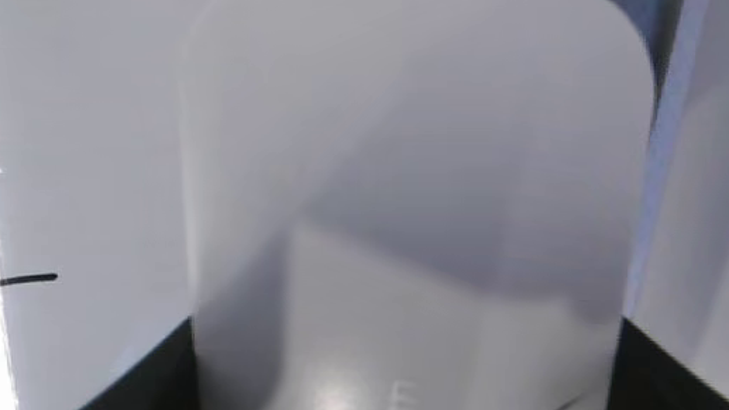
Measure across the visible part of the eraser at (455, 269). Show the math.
True size ≈ 6.0 cm
Endpoints: (192, 269), (626, 269)
Size in pixels = 626 − 192 = 434 px
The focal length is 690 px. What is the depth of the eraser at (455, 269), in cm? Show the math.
Distance from the camera = focal length × true size / size in pixels = 690 × 6.0 / 434 = 9.5 cm
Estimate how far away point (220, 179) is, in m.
0.092
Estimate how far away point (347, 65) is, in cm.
8.7
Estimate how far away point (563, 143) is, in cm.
9.0
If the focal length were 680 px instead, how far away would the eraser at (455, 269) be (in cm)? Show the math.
Distance from the camera = focal length × true size / size in pixels = 680 × 6.0 / 434 = 9.4 cm
